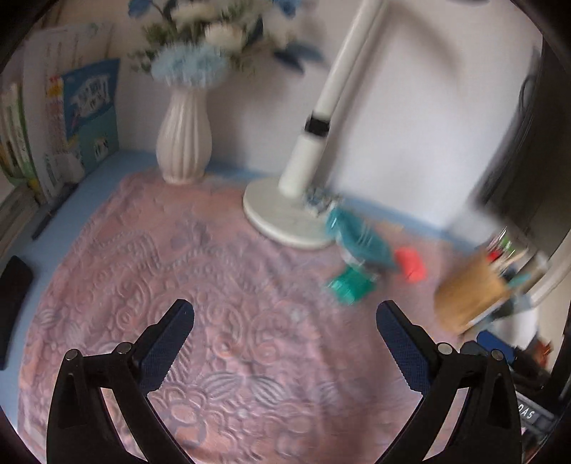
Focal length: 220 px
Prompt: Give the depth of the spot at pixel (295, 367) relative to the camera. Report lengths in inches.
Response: 6.9 inches

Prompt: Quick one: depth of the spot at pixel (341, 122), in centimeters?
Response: 32.3 centimeters

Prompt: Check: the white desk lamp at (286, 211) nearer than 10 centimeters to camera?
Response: nope

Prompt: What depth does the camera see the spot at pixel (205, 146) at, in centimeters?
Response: 29.4 centimeters

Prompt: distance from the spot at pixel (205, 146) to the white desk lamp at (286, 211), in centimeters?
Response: 15.7 centimeters

